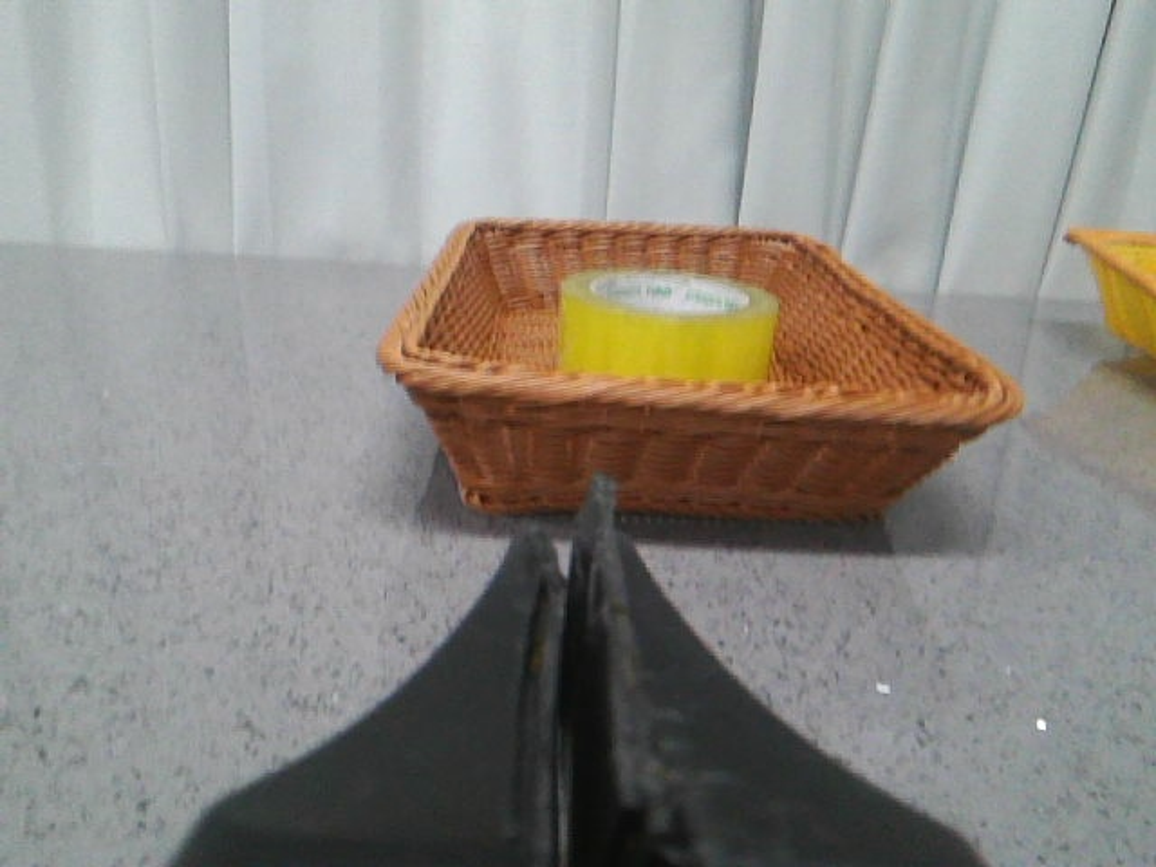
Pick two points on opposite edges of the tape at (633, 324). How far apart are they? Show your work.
Actual size: about 10.3 cm
Edges: (563, 320), (774, 328)
Size in the image = sqrt((774 - 563)^2 + (328 - 320)^2) = 211 px
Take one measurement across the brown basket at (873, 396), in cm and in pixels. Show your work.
Actual size: about 23.8 cm
Edges: (381, 363), (1004, 376)
Size in the image = sqrt((1004 - 381)^2 + (376 - 363)^2) = 623 px
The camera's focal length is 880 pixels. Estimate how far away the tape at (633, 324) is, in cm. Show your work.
Depth = focal length * actual size / size in the image = 880 * 10.3 / 211 = 43.0 cm
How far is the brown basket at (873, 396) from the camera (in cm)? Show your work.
Depth = focal length * actual size / size in the image = 880 * 23.8 / 623 = 33.6 cm
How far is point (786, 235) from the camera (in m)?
0.611
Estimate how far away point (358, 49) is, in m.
0.714
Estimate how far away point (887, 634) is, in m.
0.293
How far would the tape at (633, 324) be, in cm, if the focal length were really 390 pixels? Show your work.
Depth = focal length * actual size / size in the image = 390 * 10.3 / 211 = 19.0 cm
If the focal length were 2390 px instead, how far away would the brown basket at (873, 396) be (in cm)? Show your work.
Depth = focal length * actual size / size in the image = 2390 * 23.8 / 623 = 91.3 cm
